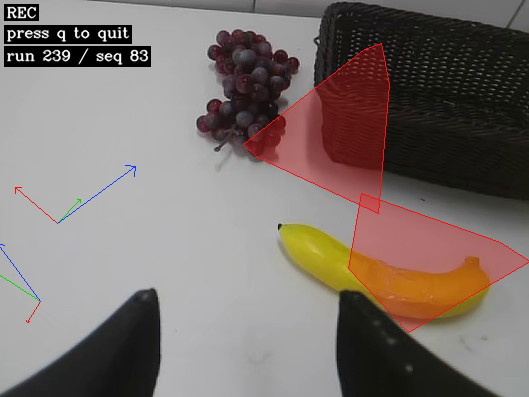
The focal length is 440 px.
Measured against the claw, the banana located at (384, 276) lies right.
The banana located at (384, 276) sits 13.9 in from the camera.
